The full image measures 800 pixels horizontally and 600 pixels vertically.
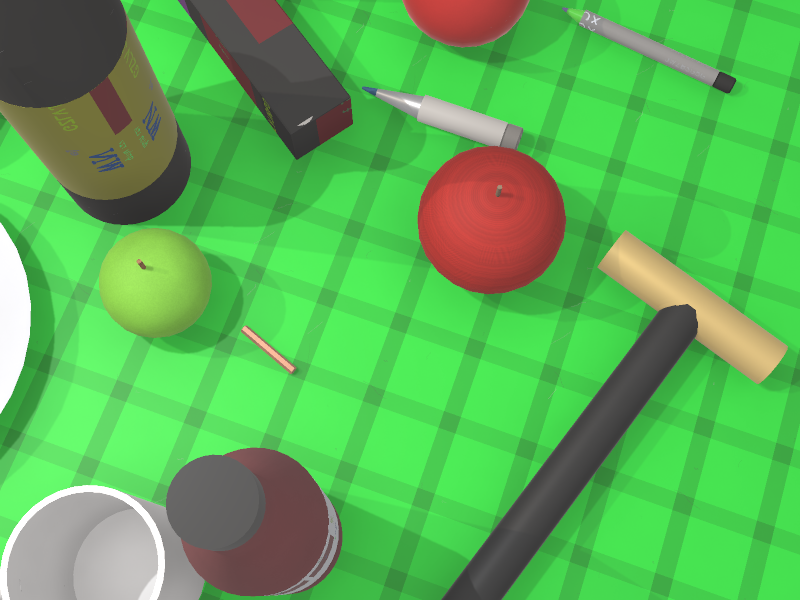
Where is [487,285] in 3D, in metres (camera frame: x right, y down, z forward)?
(0.047, -0.008, 0.535)

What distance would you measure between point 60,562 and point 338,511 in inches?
5.76

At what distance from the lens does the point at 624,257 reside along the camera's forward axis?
22.06 inches

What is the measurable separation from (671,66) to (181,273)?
1.068 ft

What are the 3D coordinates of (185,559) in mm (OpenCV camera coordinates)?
(-105, 127, 487)

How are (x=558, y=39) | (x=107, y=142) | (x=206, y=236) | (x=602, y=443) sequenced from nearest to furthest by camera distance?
(x=107, y=142) → (x=602, y=443) → (x=206, y=236) → (x=558, y=39)

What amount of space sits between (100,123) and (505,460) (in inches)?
10.94

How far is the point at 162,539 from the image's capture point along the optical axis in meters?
0.447

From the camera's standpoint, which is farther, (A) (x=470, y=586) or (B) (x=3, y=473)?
(B) (x=3, y=473)

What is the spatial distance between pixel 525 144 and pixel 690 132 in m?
0.102

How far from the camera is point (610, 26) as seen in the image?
24.37 inches

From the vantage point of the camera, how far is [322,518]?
0.407 meters

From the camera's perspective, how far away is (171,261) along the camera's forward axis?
0.529 m

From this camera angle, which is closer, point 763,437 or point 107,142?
point 107,142

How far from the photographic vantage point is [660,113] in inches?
24.16

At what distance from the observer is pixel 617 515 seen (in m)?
0.546

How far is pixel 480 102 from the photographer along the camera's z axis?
61.5 cm
